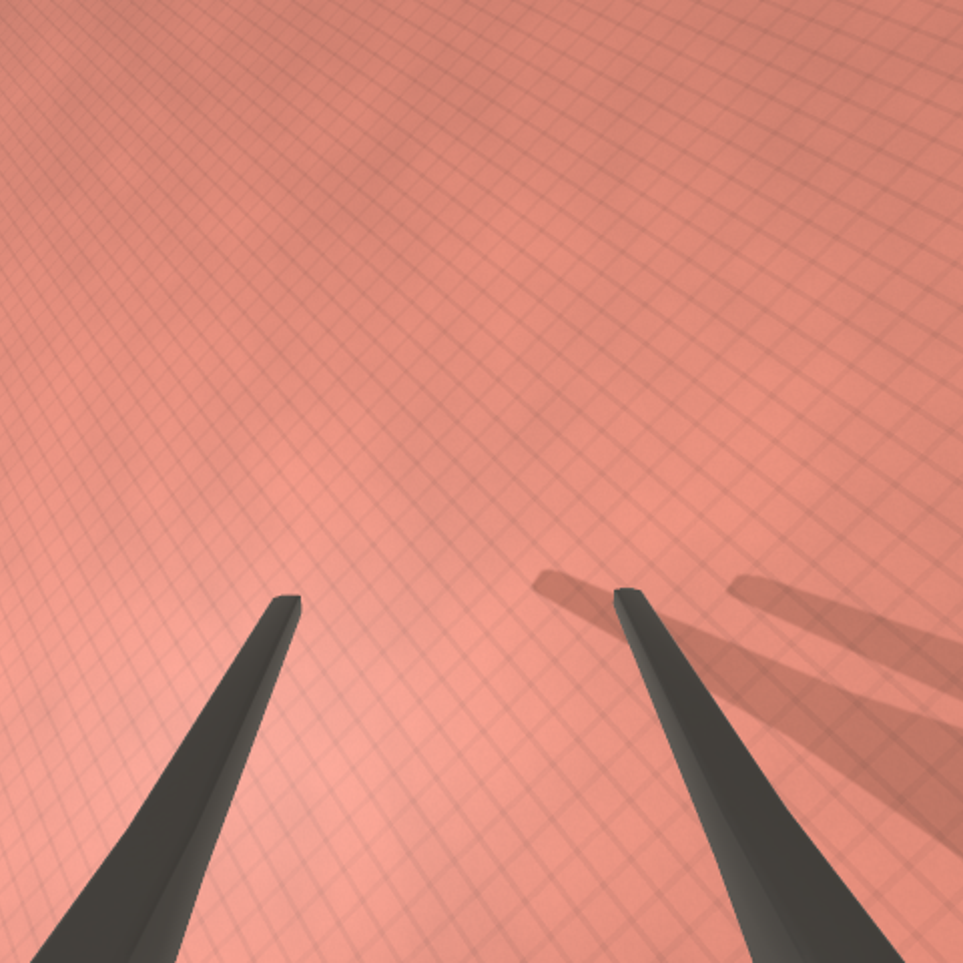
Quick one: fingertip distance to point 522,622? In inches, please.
1.6

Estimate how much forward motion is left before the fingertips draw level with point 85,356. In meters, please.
0.153

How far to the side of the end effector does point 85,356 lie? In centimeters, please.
left by 15.5

